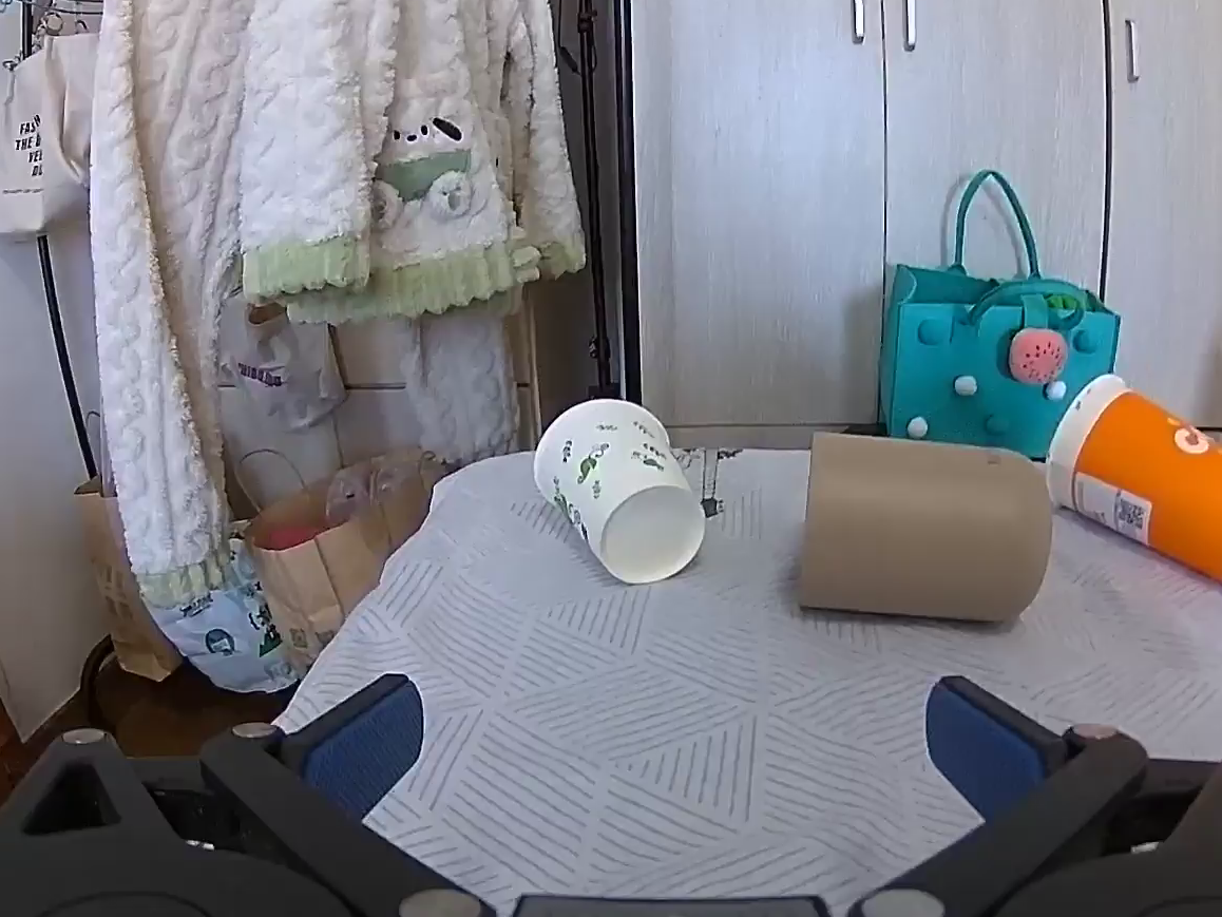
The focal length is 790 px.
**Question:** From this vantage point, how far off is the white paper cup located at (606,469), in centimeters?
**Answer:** 35.6

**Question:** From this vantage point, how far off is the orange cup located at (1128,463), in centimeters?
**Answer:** 36.3

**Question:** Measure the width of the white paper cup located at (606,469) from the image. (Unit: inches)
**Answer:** 2.3

